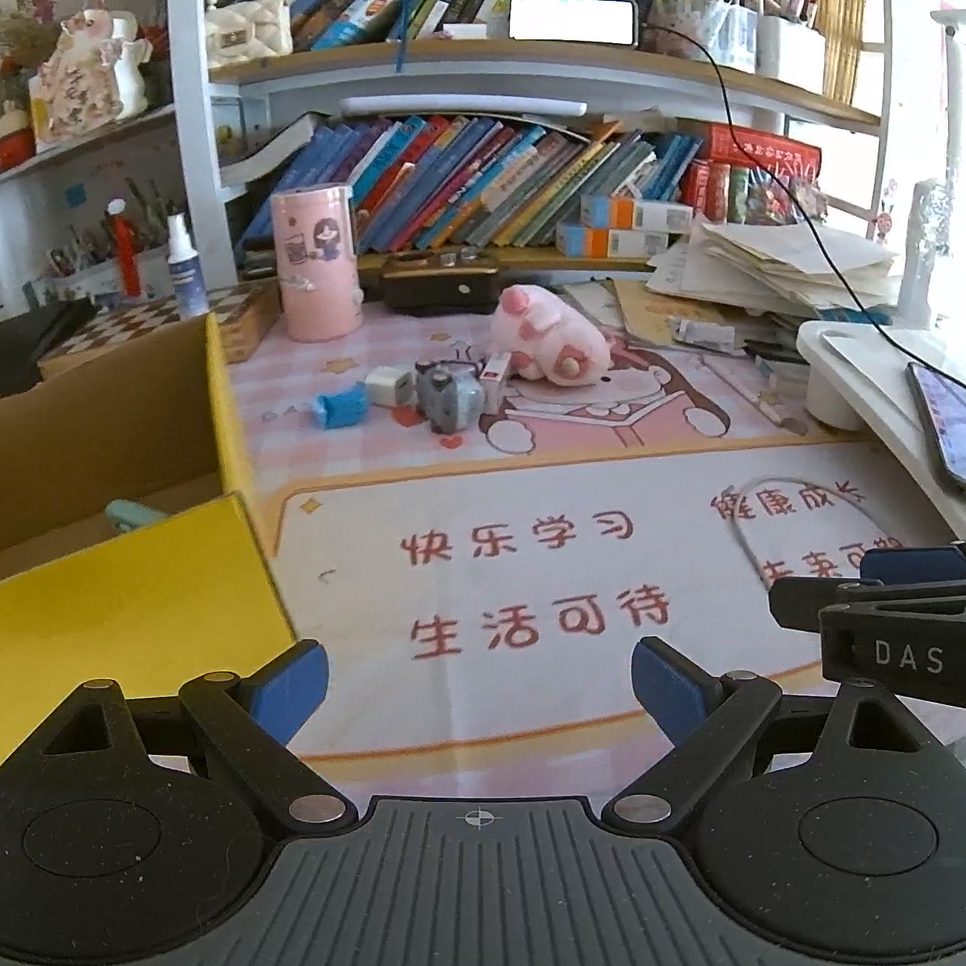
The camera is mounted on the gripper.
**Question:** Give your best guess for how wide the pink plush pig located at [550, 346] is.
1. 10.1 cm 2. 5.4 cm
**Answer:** 1.

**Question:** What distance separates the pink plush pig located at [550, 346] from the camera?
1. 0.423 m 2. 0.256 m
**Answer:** 1.

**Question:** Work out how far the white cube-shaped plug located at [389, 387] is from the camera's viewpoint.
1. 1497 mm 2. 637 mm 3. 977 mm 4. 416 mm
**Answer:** 4.

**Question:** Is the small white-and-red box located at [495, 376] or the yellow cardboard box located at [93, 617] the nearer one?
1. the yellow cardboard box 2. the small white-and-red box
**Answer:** 1.

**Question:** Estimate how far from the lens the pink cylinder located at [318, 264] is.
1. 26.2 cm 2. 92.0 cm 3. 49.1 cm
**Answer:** 3.

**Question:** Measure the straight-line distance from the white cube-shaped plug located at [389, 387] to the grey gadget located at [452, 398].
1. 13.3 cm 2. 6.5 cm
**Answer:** 2.

